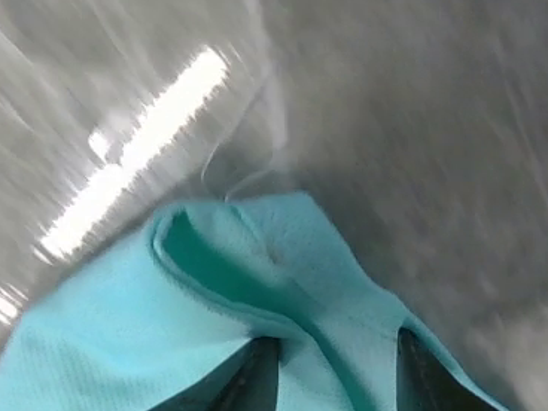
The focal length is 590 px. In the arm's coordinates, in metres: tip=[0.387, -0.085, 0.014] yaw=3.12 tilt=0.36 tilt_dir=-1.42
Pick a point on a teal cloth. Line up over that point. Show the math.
Teal cloth: at (216, 276)
Spot straight below the gripper: (334, 346)
Offset right in the image ≈ -0.028 m
Offset up in the image ≈ 0.020 m
Image right, in the arm's axes = (cos(yaw), sin(yaw)) = (cos(3.12), sin(3.12)) = (-1.000, 0.022)
Image up, in the arm's axes = (-sin(yaw), cos(yaw)) = (-0.022, -1.000)
Move = offset right × image right + offset up × image up = -0.028 × (-1.000, 0.022) + 0.020 × (-0.022, -1.000) = (0.028, -0.021) m
Target = tip + move = (0.387, -0.085) + (0.028, -0.021) = (0.415, -0.106) m
Distance to move = √(0.028² + (-0.021)²) = 0.035 m
Lined up before moving (within 0.02 m)? 0.035 ≥ 0.02, so no
